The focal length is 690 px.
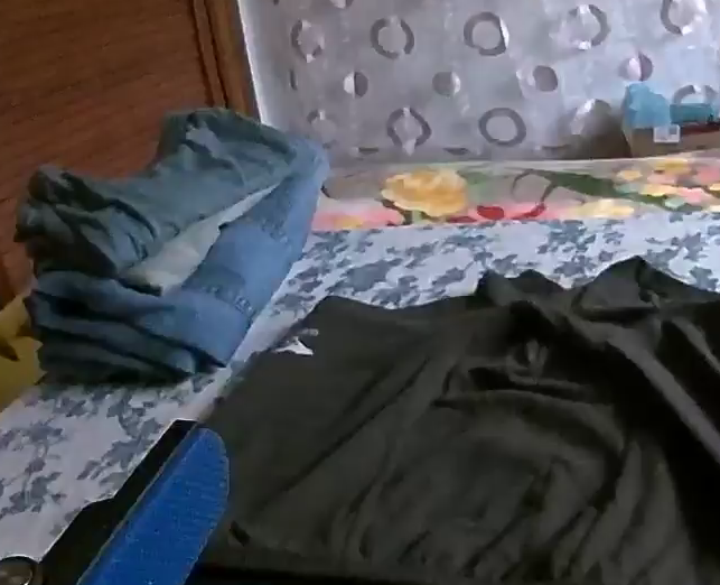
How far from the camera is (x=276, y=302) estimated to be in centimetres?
52.2

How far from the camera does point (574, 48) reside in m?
1.946

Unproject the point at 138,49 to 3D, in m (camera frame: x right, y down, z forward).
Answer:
(-0.440, -0.443, 1.222)

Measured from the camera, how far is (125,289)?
45.2cm

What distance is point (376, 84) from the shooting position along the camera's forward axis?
225.7cm

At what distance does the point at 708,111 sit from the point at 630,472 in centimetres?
185.2

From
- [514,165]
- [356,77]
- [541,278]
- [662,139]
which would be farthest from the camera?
[356,77]

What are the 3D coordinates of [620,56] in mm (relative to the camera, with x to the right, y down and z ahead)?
(769, -715, 1902)

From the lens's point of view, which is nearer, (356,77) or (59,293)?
(59,293)

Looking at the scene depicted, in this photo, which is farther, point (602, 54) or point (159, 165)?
point (602, 54)

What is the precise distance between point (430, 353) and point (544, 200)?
3.177 ft

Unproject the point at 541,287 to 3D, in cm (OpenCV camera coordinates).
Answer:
(11.2, -0.3, 42.2)

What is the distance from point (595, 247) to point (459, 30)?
1777mm

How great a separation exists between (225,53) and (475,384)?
129.7 centimetres

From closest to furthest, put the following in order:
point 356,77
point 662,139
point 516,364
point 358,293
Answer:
point 516,364
point 358,293
point 662,139
point 356,77

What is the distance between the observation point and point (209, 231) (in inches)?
19.58

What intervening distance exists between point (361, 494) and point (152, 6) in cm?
121.8

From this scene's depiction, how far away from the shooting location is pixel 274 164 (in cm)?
57.1

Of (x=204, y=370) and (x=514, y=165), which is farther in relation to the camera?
(x=514, y=165)

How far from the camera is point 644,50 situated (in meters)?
1.869

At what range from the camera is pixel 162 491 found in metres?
0.095

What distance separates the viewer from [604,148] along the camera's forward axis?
2030 mm

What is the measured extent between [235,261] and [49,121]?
29.33 inches
